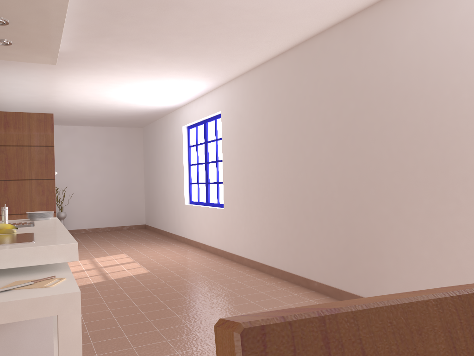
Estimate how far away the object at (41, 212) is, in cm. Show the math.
Endpoints: (26, 212), (53, 212)
Actual size ~ 26.4 cm
Size in pixels = 53 - 26 = 27 px
Focal length ~ 410 px
Depth = focal length * actual size / size in pixels = 410 * 26.4 / 27 = 400.9 cm
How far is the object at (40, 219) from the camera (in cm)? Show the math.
Endpoints: (27, 218), (52, 218)
Actual size ~ 24.5 cm
Size in pixels = 52 - 27 = 25 px
Depth = focal length * actual size / size in pixels = 410 * 24.5 / 25 = 401.8 cm
